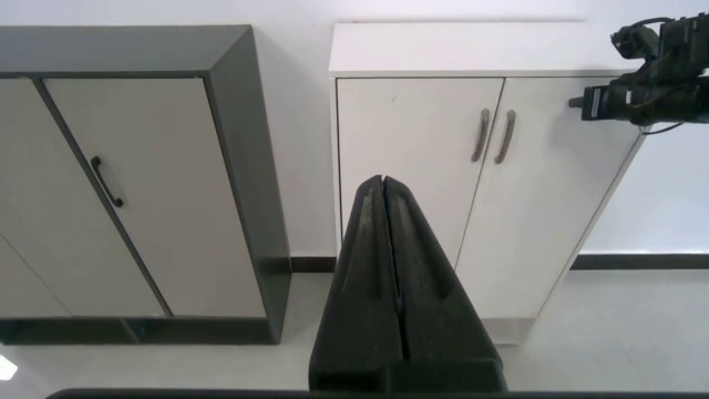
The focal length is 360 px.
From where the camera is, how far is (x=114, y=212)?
76.3 centimetres

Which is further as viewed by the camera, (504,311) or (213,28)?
(504,311)

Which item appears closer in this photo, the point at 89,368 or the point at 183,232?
the point at 183,232

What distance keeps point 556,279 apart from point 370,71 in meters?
0.684

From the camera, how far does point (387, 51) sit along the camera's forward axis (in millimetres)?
642

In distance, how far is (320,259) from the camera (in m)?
1.278

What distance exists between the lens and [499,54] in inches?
24.76

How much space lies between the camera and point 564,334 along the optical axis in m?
1.143

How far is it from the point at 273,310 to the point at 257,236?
0.271 metres

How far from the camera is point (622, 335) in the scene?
3.771ft

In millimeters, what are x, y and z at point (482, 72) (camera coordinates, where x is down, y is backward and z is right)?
(-207, -576, 205)

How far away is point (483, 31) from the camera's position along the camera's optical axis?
726 millimetres

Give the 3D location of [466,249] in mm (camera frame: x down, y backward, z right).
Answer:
(101, -835, 261)

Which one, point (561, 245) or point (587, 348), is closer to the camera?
point (561, 245)

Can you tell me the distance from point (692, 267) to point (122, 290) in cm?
185.7

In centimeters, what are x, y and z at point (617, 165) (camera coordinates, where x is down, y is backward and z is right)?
(-7.2, -67.3, 48.8)

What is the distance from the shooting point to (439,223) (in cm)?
78.0

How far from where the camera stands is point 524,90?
58.9 cm

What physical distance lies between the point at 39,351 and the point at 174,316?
480 mm

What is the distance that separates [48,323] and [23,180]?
588 millimetres

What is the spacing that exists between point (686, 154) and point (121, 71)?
139.6 centimetres
